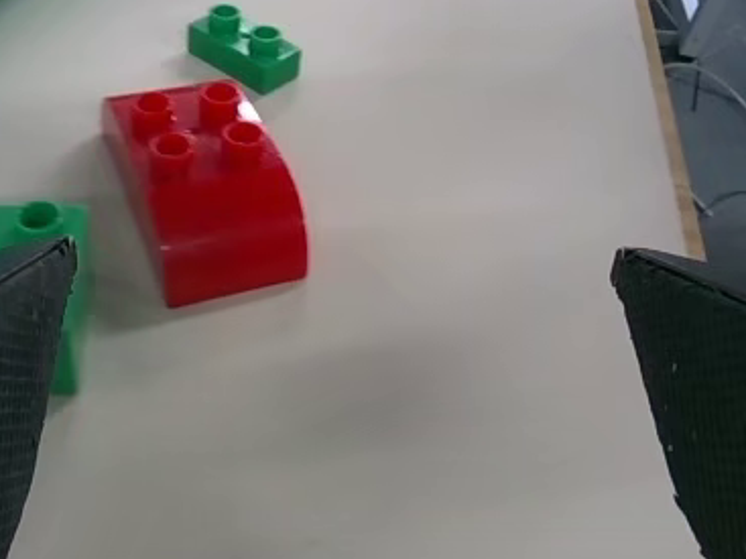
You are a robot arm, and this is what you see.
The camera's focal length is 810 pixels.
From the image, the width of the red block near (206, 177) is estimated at 3 centimetres.
